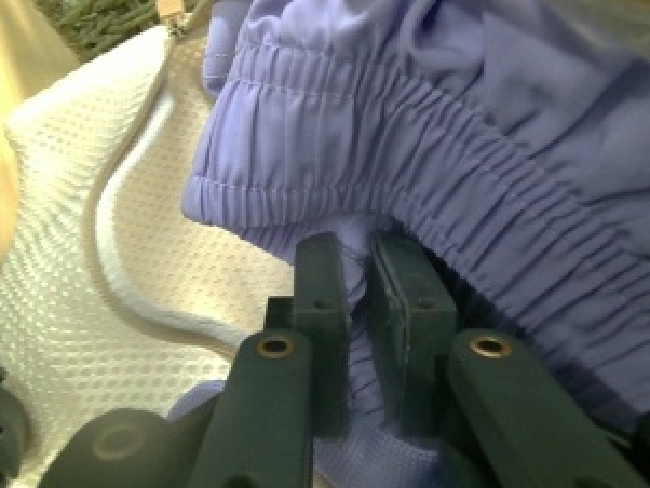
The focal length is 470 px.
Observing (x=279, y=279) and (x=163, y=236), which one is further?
(x=163, y=236)

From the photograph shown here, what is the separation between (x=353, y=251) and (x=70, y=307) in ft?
0.271

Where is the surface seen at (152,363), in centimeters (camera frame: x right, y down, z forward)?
(-3.7, 2.5, 9.9)

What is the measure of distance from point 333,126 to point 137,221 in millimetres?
78

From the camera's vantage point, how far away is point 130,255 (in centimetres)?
13.4

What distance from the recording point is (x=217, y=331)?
99mm

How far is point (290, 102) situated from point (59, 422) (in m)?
0.099

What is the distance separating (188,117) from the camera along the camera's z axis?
0.153m

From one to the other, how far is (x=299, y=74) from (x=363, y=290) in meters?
0.044

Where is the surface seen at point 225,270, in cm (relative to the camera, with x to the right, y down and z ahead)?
(-2.6, 0.7, 12.0)

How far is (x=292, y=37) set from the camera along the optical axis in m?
0.085

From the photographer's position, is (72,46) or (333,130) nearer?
(333,130)

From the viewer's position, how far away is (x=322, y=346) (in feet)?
0.244

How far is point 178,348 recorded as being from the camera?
0.100 m

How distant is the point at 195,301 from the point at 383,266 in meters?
0.049

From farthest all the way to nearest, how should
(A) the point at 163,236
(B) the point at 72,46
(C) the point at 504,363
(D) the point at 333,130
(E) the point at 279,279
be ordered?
(B) the point at 72,46 → (A) the point at 163,236 → (E) the point at 279,279 → (D) the point at 333,130 → (C) the point at 504,363

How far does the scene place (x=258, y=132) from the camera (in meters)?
0.089

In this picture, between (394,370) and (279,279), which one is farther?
(279,279)

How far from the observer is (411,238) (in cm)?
9.7

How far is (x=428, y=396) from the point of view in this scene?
7.7 cm

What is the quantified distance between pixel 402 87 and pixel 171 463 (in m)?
0.071

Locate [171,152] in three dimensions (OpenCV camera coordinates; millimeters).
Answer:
(-49, -29, 149)

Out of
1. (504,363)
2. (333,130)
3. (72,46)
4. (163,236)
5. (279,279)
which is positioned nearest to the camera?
(504,363)
